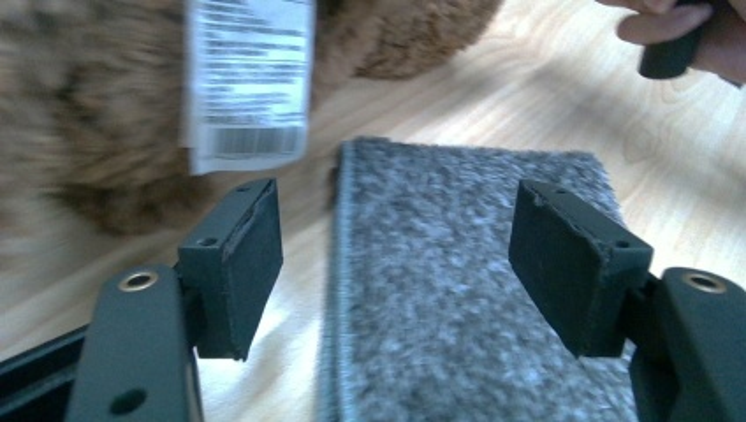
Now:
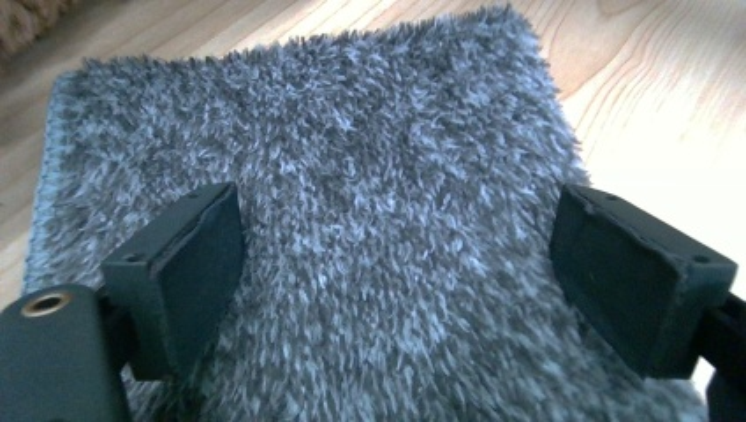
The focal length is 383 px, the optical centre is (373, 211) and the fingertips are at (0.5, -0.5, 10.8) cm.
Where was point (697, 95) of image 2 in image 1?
[683, 223]
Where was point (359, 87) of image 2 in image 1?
[510, 183]
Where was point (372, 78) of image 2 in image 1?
[515, 179]
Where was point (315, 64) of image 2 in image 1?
[487, 164]
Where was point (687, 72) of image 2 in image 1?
[676, 208]
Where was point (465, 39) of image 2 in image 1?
[568, 167]
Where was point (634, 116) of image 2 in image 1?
[649, 228]
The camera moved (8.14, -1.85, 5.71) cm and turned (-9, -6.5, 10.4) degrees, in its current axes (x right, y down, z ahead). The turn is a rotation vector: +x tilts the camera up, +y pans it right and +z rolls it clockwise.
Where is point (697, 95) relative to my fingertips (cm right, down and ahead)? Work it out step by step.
Same point in image 1: (683, 223)
Lens distortion: small
Without the rotation = (683, 223) rotated by (9, 6.5, -10.4) degrees = (761, 93)
Shift in x = 761 - 697 = 64 px
Pixels from centre = 761 - 373 = 388 px
Depth = (focal length × move right - pixels from centre × move ahead) / shift = (383 × 8.14 - 388 × 5.71) / 64 = (3117.62 - 2215.48) / 64 = 902.14 / 64 = 14.1 cm
Right of the camera ≈ 12.1 cm
Down from the camera ≈ -4.3 cm
From the fingertips = (right, down, depth) - fingertips = (12.1, -4.3, 14.1) - (0.5, -0.5, 10.8) = (11.6, -3.8, 3.3) cm
Between the fingers? no
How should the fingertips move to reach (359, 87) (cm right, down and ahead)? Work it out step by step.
Same point in image 1: (510, 183)
Lens distortion: small
Without the rotation = (510, 183) rotated by (9, 6.5, -10.4) degrees = (552, 88)
Shift in x = 552 - 359 = 193 px
Pixels from centre = 552 - 373 = 179 px
Depth = (focal length × move right - pixels from centre × move ahead) / shift = (383 × 8.14 - 179 × 5.71) / 193 = (3117.62 - 1022.09) / 193 = 2095.53 / 193 = 10.9 cm
Right of the camera = (x - centre x) × depth / focal length = (359 - 373) × 10.9 / 383 = -0.4 cm
Down from the camera = (y - centre y) × depth / focal length = (87 - 211) × 10.9 / 383 = -3.5 cm
From the fingertips = (right, down, depth) - fingertips = (-0.4, -3.5, 10.9) - (0.5, -0.5, 10.8) = (-0.9, -3.0, 0.1) cm
Between the fingers? no
